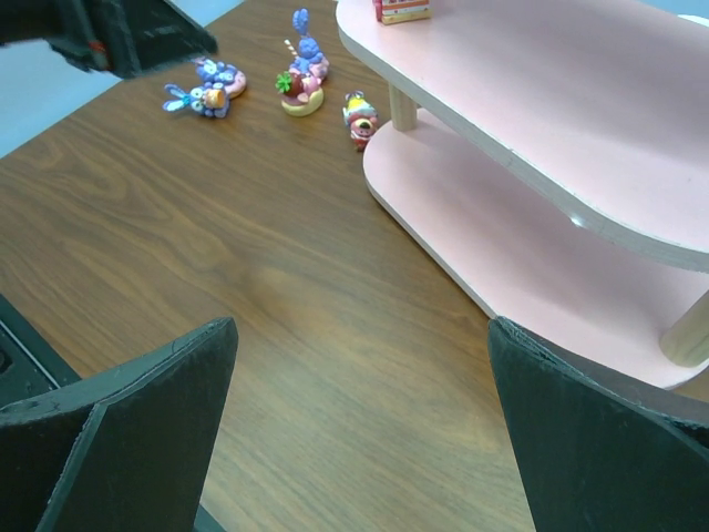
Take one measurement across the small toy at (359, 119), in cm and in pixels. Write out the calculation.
Real size ≈ 4.1 cm
Edge pixels: (346, 126), (376, 112)
Size in pixels = √((376 − 346)² + (126 − 112)²) = 33 px
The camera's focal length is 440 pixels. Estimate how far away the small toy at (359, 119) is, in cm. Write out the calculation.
Depth = focal length × real size / size in pixels = 440 × 4.1 / 33 = 54.7 cm
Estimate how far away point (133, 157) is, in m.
0.599
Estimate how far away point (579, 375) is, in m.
0.091
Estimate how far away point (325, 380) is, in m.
0.383
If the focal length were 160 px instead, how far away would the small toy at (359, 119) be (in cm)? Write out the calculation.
Depth = focal length × real size / size in pixels = 160 × 4.1 / 33 = 19.9 cm
